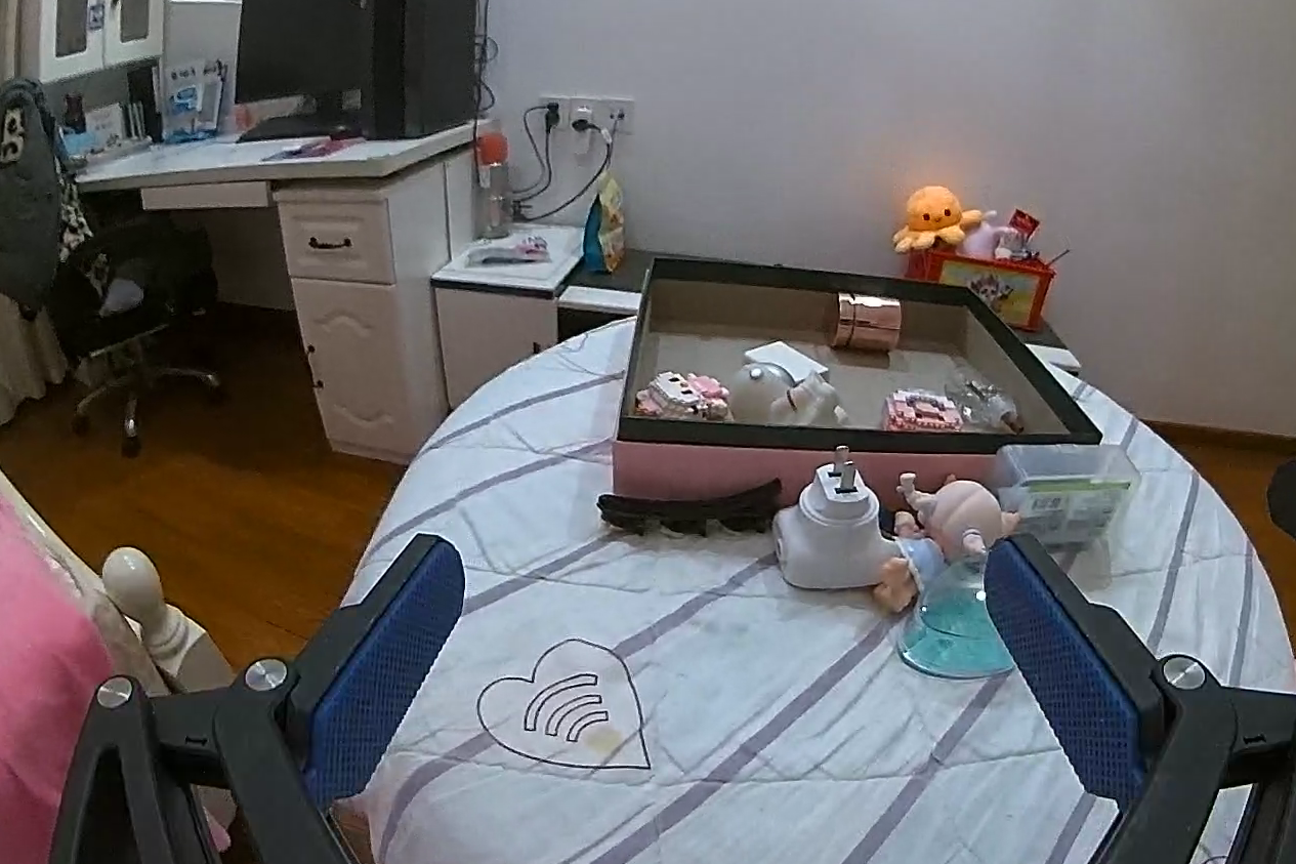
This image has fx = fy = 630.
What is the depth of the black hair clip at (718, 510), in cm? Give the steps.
Real size: about 9.1 cm
Edges: (604, 521), (781, 505)
Apparent size = sqrt((781 - 604)^2 + (521 - 505)^2) = 178 px
Distance from the camera = focal length * real size / apparent size = 630 * 9.1 / 178 = 32.2 cm
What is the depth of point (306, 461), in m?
1.314
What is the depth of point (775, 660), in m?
0.247
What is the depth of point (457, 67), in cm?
129.8
